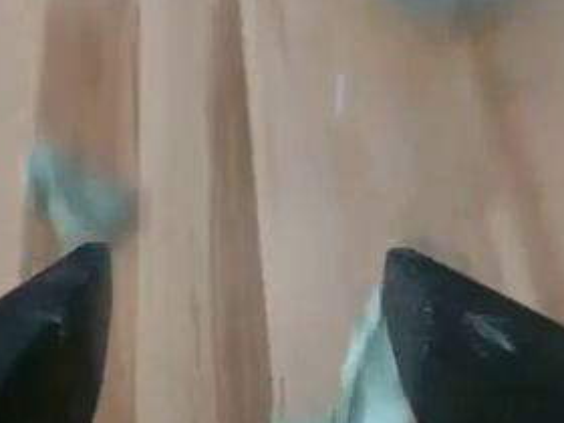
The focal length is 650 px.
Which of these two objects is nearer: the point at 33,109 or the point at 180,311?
the point at 180,311

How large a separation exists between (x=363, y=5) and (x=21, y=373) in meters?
0.25

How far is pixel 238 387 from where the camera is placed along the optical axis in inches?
8.52

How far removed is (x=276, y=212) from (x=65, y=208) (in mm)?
80

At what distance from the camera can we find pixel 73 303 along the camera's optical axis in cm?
8.1

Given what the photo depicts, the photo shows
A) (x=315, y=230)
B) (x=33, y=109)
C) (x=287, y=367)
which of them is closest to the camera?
(x=287, y=367)

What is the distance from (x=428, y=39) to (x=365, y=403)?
150 millimetres

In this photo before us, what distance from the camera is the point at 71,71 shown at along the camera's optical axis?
0.27m

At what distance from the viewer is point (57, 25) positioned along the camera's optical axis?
0.28 m

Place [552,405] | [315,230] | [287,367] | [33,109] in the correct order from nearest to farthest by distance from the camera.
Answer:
1. [552,405]
2. [287,367]
3. [315,230]
4. [33,109]

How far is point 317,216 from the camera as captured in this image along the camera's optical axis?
0.795 feet

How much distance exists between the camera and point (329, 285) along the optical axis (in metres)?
0.23

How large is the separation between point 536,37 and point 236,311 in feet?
0.55

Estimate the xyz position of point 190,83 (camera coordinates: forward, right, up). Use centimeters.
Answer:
(26.8, -3.9, 5.3)

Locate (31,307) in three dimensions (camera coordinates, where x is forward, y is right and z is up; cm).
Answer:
(7.9, -3.1, -1.2)

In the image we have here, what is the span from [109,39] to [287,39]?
0.256ft

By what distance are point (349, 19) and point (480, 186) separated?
0.09m

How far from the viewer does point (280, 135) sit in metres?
0.26

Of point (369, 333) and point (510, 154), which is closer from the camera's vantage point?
point (369, 333)

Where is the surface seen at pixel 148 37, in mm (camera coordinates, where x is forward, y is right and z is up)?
(278, -59, 77)

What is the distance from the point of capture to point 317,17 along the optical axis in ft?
0.93

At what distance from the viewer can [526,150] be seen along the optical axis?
254mm
